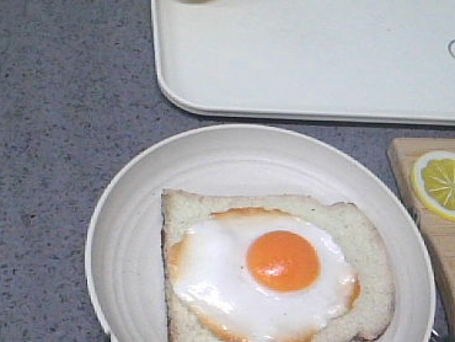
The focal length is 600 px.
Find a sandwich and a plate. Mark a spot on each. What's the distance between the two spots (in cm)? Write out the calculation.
Sandwich: at (269, 278), depth ≈ 32.9 cm
Plate: at (134, 215), depth ≈ 35.4 cm
Difference in the image plane ≈ 8.7 cm
Depth difference = 35.4 − 32.9 = 2.5 cm
Total distance = √(difference in the image plane² + depth difference²) = √(8.7² + 2.5²) = 9.1 cm
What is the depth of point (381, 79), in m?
0.483
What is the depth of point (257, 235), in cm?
34.4
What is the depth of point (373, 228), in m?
0.373
